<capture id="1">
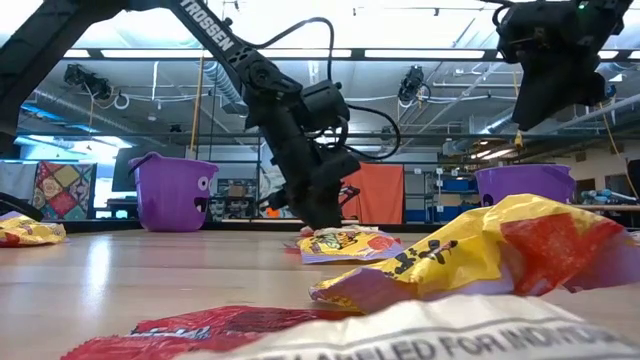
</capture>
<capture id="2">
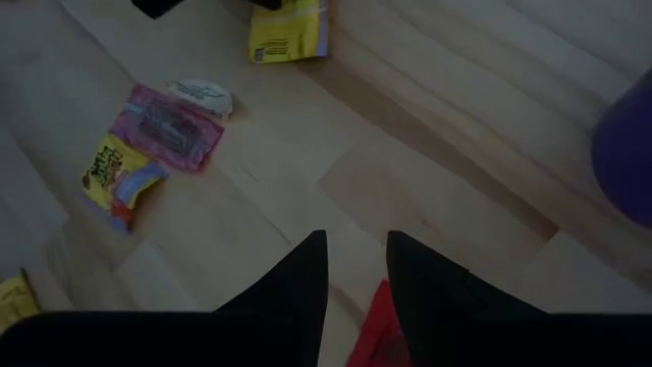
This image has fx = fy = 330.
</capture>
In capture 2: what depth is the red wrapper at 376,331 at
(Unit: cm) The red wrapper at 376,331 sits about 23.8 centimeters away.
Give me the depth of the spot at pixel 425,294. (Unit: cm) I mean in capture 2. Its depth is about 7.4 centimeters.
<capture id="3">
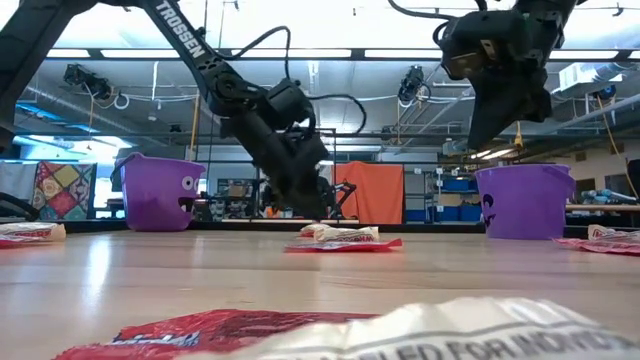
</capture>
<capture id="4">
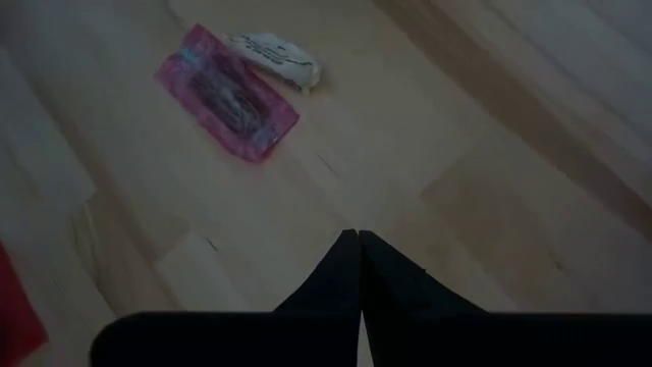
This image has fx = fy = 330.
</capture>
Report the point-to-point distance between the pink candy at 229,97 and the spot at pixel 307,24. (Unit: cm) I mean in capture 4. roughly 7.6 centimeters
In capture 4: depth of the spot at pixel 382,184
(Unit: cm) The camera is 21.8 centimeters from the spot at pixel 382,184.
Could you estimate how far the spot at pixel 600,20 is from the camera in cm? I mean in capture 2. Around 24.3 centimeters.
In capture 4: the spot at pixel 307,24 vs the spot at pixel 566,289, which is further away Probably the spot at pixel 307,24.
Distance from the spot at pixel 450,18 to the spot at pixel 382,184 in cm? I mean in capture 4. Just about 11.8 centimeters.
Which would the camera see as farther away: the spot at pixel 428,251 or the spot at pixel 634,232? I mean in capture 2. I'd go with the spot at pixel 634,232.
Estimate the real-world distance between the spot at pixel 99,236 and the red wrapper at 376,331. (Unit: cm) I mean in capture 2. Roughly 26.3 centimeters in a straight line.
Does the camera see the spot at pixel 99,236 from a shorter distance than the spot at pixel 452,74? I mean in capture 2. Nope.
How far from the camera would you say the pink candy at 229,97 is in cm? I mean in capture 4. About 24.0 centimeters from the camera.
